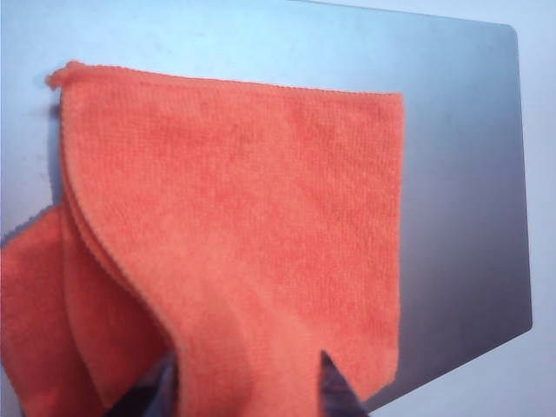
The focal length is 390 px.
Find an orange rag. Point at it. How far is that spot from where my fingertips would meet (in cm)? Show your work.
Where the fingertips would meet: at (246, 367), depth: about 9.5 cm
Orange rag: at (222, 230), depth: about 16.9 cm
Ahead = object depth - fingertip depth = 16.9 - 9.5 = 7.4 cm
Right of the fingertips: about -1.8 cm
Down from the fingertips: about -2.9 cm
Distance = sqrt(ahead^2 + right^2 + down^2) = sqrt(7.4^2 + (-1.8)^2 + (-2.9)^2) = 8.1 cm
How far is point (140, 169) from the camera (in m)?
0.148
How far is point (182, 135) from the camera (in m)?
0.155
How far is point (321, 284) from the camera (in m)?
0.191
